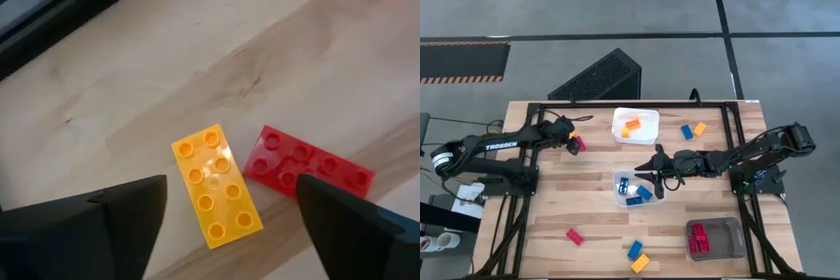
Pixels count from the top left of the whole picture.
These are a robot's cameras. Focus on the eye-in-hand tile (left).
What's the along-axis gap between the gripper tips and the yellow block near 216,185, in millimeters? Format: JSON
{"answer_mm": 31}
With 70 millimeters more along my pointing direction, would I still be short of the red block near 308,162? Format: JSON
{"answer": false}
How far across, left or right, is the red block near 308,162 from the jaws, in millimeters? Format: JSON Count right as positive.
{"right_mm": 46}
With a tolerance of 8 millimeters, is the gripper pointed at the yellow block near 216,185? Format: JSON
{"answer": false}
